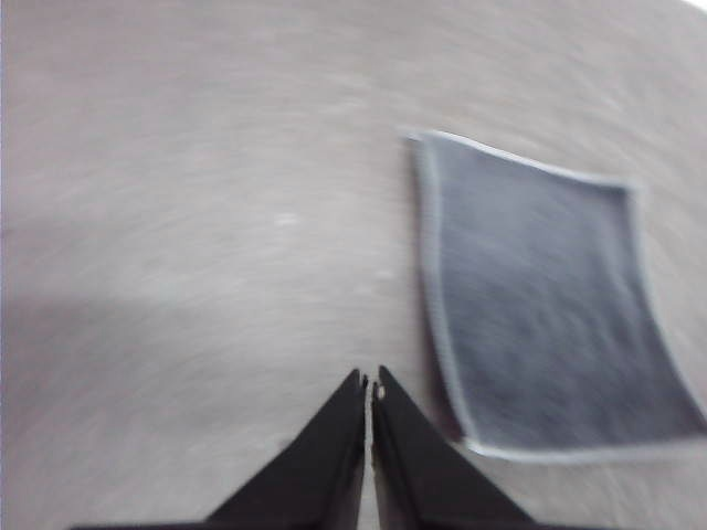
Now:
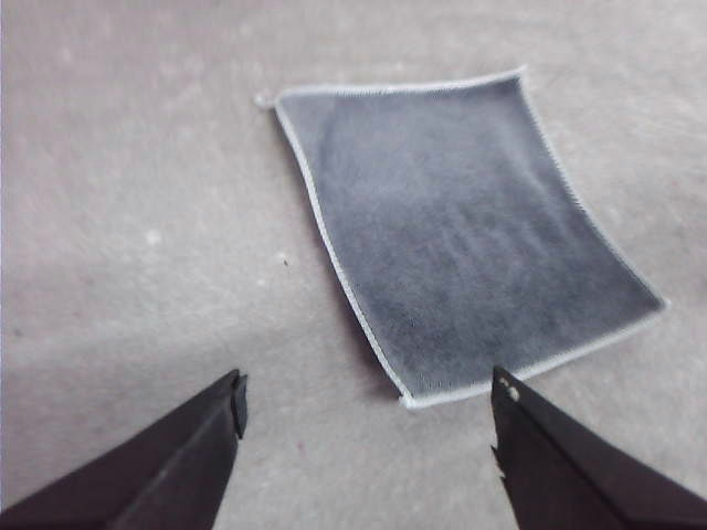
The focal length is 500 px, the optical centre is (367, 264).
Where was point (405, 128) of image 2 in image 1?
[520, 197]
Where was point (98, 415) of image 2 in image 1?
[205, 357]
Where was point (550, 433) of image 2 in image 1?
on the gripper
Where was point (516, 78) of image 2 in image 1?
[625, 188]
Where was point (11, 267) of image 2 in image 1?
[169, 203]
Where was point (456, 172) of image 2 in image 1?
[554, 252]
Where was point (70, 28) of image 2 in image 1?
[269, 15]
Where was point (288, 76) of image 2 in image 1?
[434, 118]
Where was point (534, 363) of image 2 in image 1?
[580, 449]
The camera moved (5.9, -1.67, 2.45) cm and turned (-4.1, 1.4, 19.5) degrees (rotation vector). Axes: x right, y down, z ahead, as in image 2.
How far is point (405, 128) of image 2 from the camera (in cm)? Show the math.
Match in image 1: (520, 197)
Lens distortion: small
With the camera's turn undone = (520, 197) rotated by (4.1, -1.4, -19.5) degrees = (472, 115)
Disparity in x = 472 - 405 = 67 px
Pixels from centre = 472 - 367 = 105 px
Depth = (focal length * move right - pixels from centre * move ahead) / disparity = (500 * 5.9 - 105 * 2.45) / 67 = (2950 - 257.25) / 67 = 2692.75 / 67 = 40.2 cm
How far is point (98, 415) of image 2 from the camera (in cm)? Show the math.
Match in image 1: (205, 357)
Lens distortion: small
With the camera's turn undone = (205, 357) rotated by (4.1, -1.4, -19.5) degrees = (228, 372)
Disparity in x = 228 - 98 = 130 px
Pixels from centre = 228 - 367 = -139 px
Depth = (focal length * move right - pixels from centre * move ahead) / disparity = (500 * 5.9 - (-139) * 2.45) / 130 = (2950 - (-340.55)) / 130 = 3290.55 / 130 = 25.3 cm
